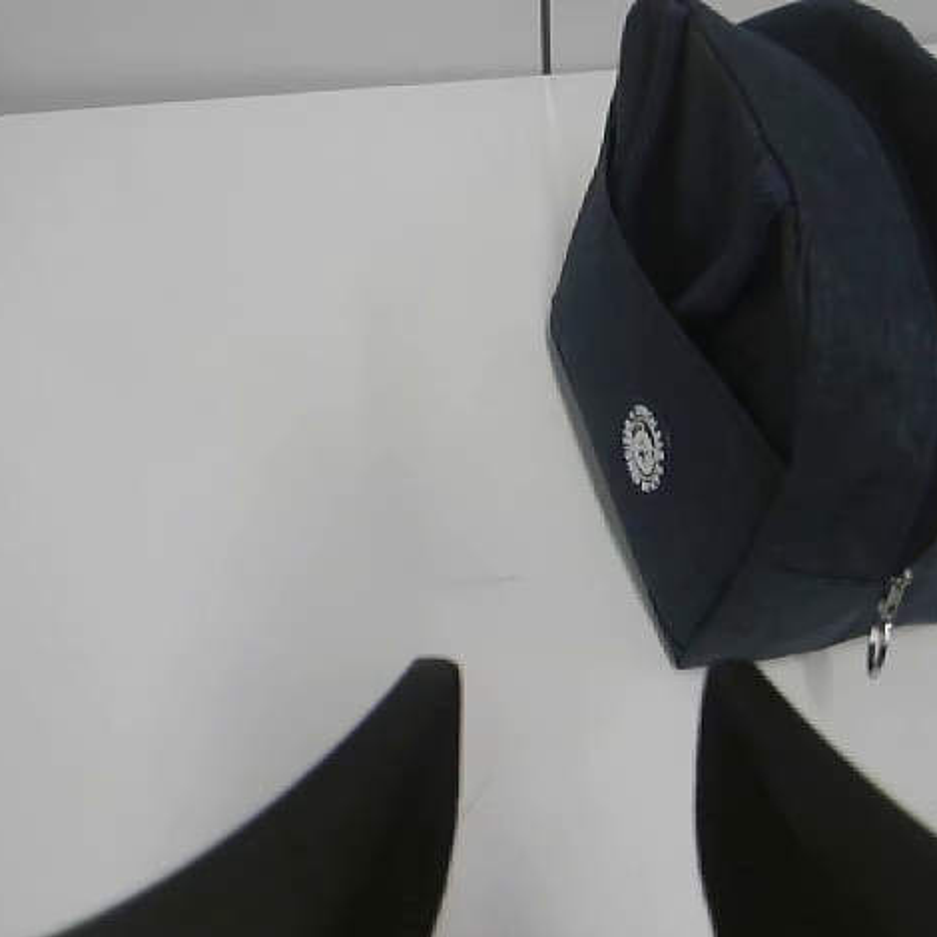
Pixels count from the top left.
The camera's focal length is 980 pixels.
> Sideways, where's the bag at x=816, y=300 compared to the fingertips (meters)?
right 0.064 m
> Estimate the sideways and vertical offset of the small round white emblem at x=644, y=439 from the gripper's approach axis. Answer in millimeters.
right 28 mm, down 62 mm
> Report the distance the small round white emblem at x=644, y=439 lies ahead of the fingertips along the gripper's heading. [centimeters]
25.5 cm
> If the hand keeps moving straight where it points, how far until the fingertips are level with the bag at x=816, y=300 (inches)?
6.2 in
